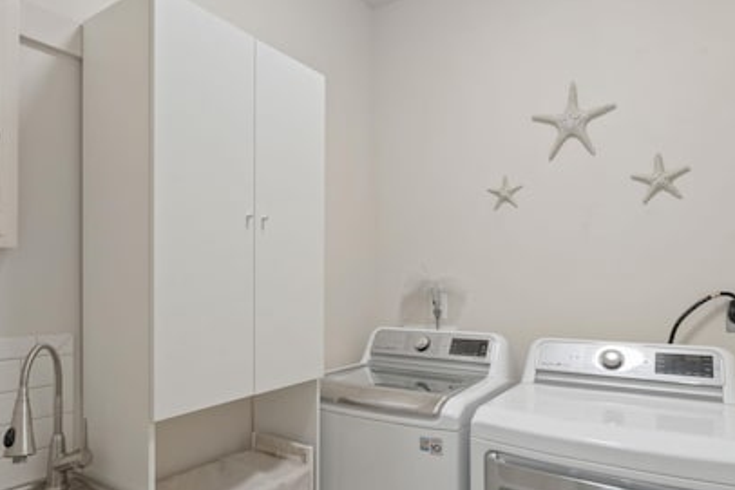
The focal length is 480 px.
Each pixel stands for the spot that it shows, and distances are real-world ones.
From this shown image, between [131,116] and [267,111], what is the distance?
0.43 m

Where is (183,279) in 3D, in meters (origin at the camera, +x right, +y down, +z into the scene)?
(-0.47, 0.09, 1.21)

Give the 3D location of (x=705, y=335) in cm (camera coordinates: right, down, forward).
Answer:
(128, 35, 186)

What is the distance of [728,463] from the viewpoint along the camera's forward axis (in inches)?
44.3

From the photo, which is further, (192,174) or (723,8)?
(723,8)

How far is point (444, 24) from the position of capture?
8.50 feet

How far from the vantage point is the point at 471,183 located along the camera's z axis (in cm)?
244

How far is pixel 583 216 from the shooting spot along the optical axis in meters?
2.14

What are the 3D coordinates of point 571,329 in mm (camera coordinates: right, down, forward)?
(886, 382, 2115)

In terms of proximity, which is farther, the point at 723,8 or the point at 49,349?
the point at 723,8

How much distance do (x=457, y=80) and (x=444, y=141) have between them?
0.99 ft

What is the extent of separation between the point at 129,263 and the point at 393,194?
168cm

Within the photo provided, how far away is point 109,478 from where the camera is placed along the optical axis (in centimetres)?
120

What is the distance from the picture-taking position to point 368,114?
276 centimetres

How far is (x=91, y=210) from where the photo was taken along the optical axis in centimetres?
132

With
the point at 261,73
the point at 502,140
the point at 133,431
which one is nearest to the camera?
the point at 133,431

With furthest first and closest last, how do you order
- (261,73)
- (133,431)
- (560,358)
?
(560,358)
(261,73)
(133,431)

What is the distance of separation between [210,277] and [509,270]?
1485 millimetres

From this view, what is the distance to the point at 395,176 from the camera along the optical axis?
2.67 meters

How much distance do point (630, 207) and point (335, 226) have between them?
4.22ft

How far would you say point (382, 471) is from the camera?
1585 millimetres

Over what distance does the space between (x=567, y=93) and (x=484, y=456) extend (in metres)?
1.61

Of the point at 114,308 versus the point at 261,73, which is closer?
the point at 114,308
